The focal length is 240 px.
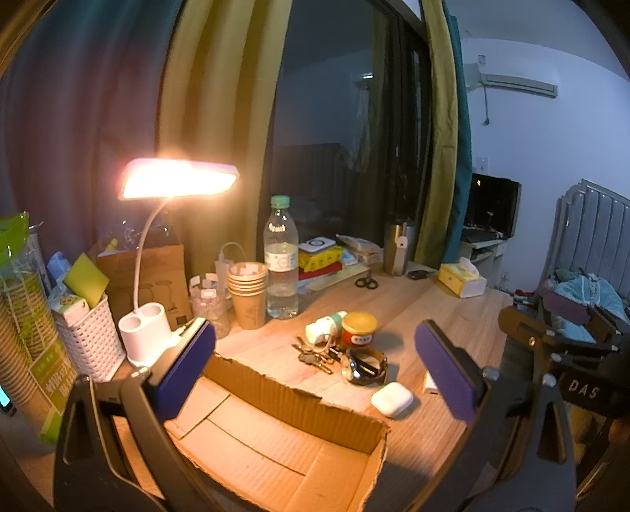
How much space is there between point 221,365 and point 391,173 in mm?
1194

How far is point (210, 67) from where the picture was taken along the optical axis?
0.354m

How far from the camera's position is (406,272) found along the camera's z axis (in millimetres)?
688

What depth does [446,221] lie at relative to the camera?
3.638 ft

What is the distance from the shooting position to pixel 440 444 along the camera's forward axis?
19.7cm

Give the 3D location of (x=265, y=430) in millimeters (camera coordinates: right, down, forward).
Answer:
(-57, 208, 227)

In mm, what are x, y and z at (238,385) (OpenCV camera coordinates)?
(-93, 165, 262)

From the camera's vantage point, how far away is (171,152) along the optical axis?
37.9cm

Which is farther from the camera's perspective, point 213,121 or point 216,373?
point 213,121

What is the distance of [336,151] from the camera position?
92.5 cm

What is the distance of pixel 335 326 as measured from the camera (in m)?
0.394

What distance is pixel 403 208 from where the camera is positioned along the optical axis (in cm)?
123.9

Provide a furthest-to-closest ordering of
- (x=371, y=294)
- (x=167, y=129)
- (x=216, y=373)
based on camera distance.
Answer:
(x=371, y=294) > (x=167, y=129) > (x=216, y=373)

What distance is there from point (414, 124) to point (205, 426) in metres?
1.489

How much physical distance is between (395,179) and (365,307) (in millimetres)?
888

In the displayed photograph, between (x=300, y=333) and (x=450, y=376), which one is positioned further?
(x=300, y=333)

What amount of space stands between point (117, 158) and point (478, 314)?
2.714 feet

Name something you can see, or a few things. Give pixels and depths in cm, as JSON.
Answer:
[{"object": "cardboard box", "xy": [276, 445], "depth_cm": 20.8}]
